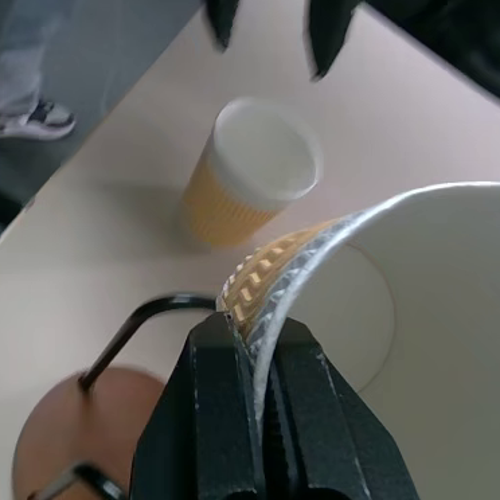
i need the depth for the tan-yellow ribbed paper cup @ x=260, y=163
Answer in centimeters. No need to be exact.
32 centimeters or so.
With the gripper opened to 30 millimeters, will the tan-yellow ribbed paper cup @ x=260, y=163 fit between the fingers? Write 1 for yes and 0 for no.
0
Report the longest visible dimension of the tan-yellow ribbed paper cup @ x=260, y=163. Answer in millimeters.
Looks like 96 millimeters.
